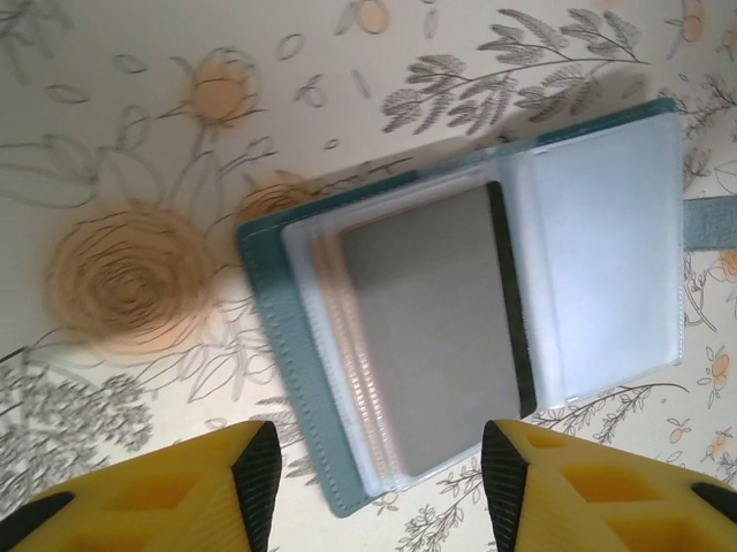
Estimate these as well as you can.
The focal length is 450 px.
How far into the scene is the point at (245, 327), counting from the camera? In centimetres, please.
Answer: 13.0
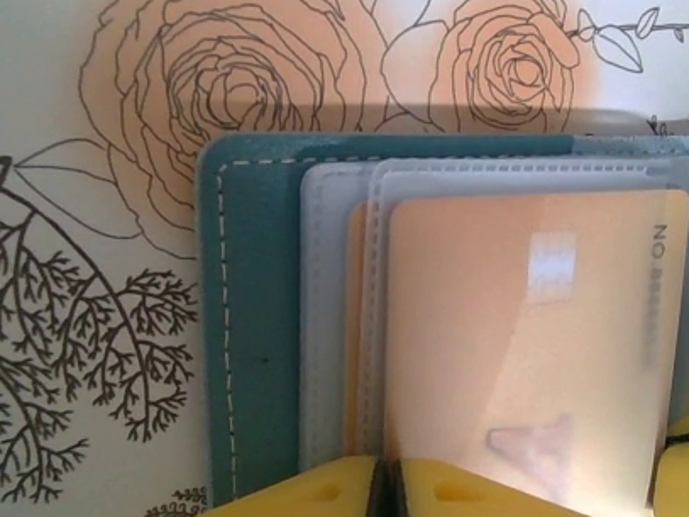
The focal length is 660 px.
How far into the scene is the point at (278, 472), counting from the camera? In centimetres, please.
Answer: 9.5
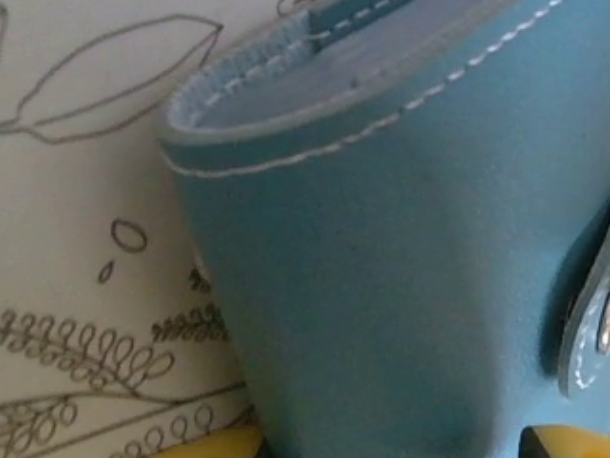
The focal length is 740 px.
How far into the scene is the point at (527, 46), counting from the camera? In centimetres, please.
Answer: 7.2
